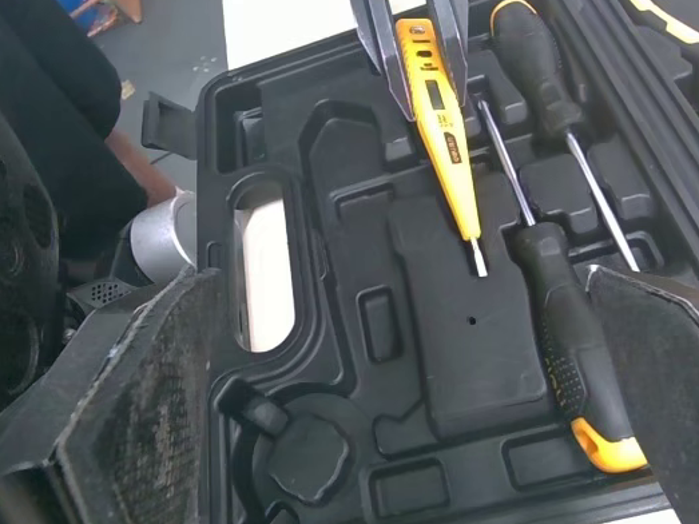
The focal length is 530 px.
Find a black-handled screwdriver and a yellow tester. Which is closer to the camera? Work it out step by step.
Black-handled screwdriver: pixel (578, 358), depth ~ 17.1 cm
Yellow tester: pixel (439, 114), depth ~ 21.7 cm
Depths: 17.1 < 21.7
Closer: black-handled screwdriver
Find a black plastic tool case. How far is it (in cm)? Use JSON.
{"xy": [400, 423], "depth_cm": 18.4}
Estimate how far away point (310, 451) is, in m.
0.18
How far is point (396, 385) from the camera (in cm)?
19.1
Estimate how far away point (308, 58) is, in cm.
27.5
